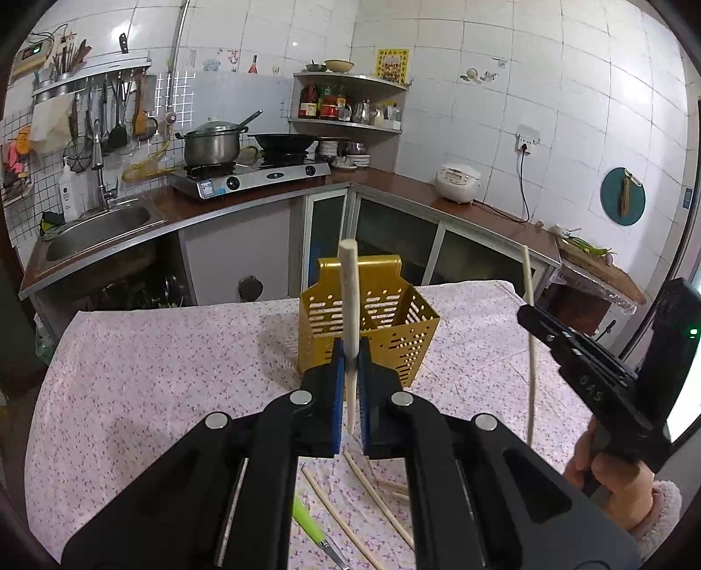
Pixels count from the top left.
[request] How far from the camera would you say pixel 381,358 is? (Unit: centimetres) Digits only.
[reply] 30.0
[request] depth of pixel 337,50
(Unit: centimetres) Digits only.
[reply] 144.2
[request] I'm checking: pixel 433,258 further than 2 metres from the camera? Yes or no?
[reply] No
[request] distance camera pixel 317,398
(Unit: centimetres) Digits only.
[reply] 8.2
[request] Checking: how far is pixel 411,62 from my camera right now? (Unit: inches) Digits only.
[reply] 53.0
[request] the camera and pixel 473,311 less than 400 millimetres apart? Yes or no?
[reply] No
